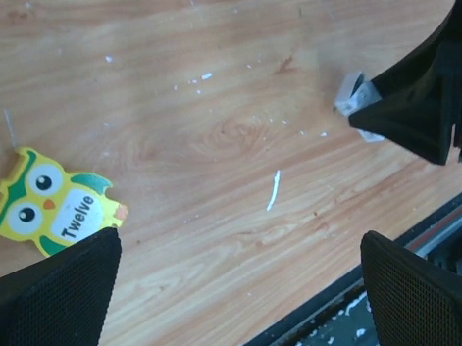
Input: Please estimate the fingertips' distance from the owl toy at [52, 203].
Output: 0.132 metres
